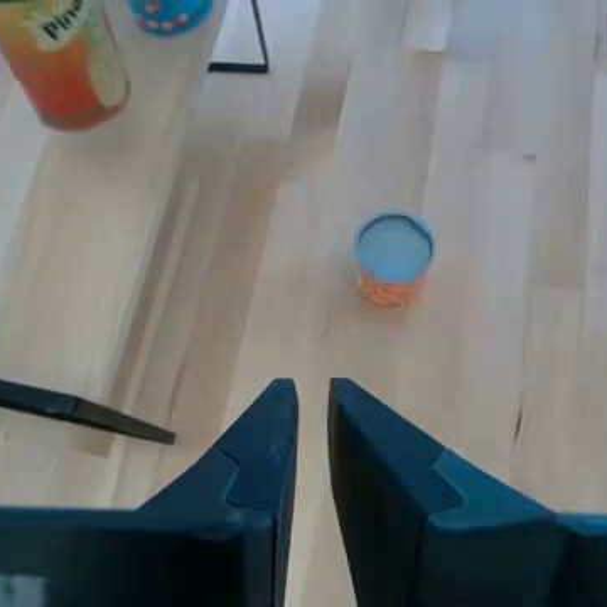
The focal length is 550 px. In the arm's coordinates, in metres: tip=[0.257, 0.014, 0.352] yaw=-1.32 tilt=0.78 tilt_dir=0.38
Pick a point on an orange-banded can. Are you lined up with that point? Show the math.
Orange-banded can: pixel (392, 262)
Going straight down, the gripper lands at: (328, 516)
Offset right in the picture ~ 0.061 m
Offset up in the picture ~ 0.191 m
Picture right, in the arm's axes = (cos(yaw), sin(yaw)) = (cos(-1.32), sin(-1.32)) = (0.248, -0.969)
Picture up, in the arm's axes = (-sin(yaw), cos(yaw)) = (0.969, 0.248)
Move = offset right * picture right + offset up * picture up = 0.061 * (0.248, -0.969) + 0.191 * (0.969, 0.248) = (0.200, -0.012) m
New position = tip + move = (0.257, 0.014) + (0.200, -0.012) = (0.457, 0.002) m
Length of the move = sqrt(0.200**2 + (-0.012)**2) = 0.200 m
Lined up (within 0.02 m)? 0.200 >= 0.02, so no
